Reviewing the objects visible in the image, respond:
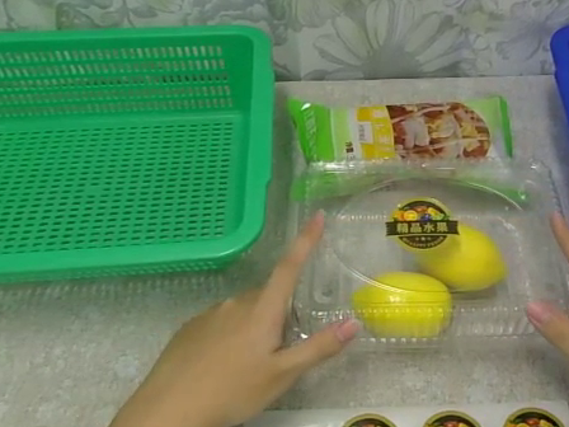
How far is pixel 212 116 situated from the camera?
63.4 cm

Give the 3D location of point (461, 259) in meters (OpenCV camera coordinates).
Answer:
(0.137, 0.041, 0.471)

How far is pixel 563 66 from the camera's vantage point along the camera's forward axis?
19.74 inches

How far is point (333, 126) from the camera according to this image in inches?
22.39

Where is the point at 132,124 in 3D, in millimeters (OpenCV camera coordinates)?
(-150, -100, 635)

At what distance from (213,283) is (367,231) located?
0.461ft

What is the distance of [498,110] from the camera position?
1.917 ft

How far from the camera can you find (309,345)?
1.342 feet

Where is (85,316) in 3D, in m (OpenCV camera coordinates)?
(-0.155, 0.089, 0.542)

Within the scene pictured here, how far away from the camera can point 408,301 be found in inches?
18.71

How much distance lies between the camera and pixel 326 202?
554 mm

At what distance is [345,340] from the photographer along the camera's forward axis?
413 millimetres

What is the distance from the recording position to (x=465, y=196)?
0.56m
